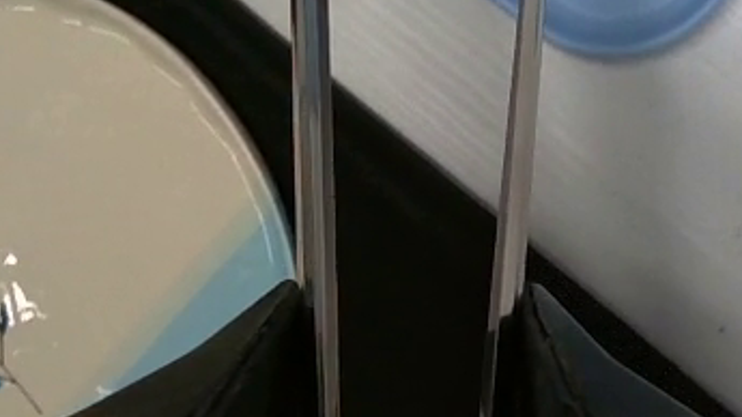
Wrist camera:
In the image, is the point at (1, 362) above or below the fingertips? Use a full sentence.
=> In the image, the point at (1, 362) is below the fingertips.
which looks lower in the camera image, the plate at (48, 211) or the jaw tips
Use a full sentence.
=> The jaw tips are lower in the camera image.
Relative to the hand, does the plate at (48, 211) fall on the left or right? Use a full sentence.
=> Horizontally, the plate at (48, 211) is offset from the gripper to the left.
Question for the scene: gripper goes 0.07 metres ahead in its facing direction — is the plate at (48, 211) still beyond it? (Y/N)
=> Y
